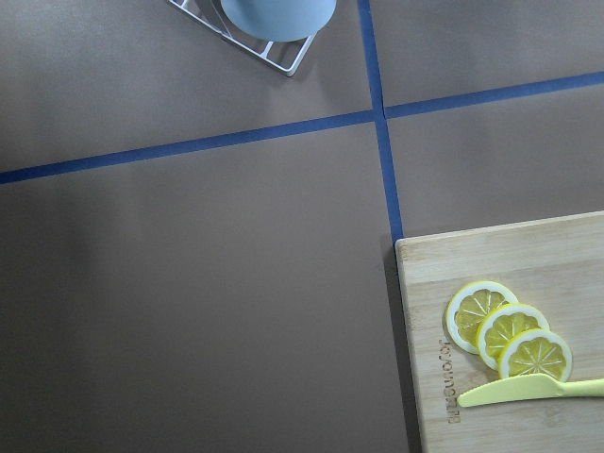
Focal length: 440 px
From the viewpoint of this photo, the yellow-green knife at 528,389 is 351 millimetres away.
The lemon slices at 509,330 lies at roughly 350 millimetres from the camera.
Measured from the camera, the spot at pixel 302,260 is 383 millimetres away.
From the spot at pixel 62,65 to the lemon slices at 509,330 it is 444 millimetres.
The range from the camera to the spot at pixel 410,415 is 380 millimetres.
